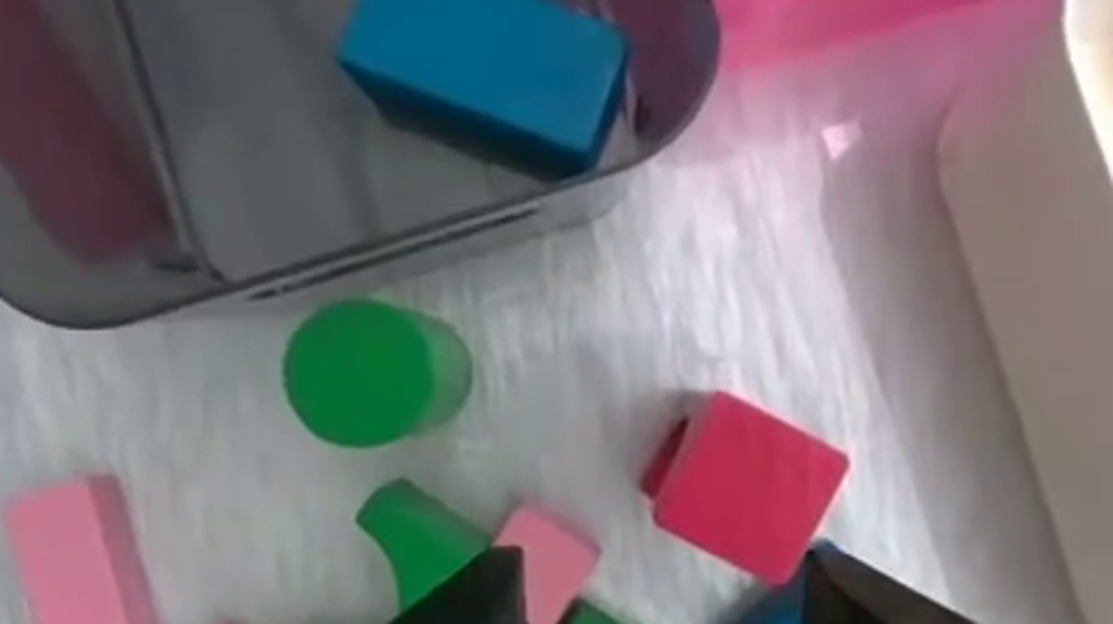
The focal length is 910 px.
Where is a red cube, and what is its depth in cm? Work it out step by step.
Position in the image: (750, 482)
Endpoints: (705, 553), (776, 417)
Size in the image = sqrt((776 - 705)**2 + (553 - 417)**2) = 153 px
True size ~ 3.0 cm
Depth = focal length * true size / size in the image = 910 * 3.0 / 153 = 17.8 cm
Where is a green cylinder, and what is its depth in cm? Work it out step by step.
Position in the image: (373, 370)
Endpoints: (357, 301), (397, 441)
Size in the image = sqrt((397 - 357)**2 + (441 - 301)**2) = 146 px
True size ~ 2.8 cm
Depth = focal length * true size / size in the image = 910 * 2.8 / 146 = 17.5 cm
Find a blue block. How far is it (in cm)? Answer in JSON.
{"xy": [485, 54], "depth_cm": 20.3}
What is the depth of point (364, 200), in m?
0.239
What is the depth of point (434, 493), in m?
0.243
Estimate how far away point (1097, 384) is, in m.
0.185
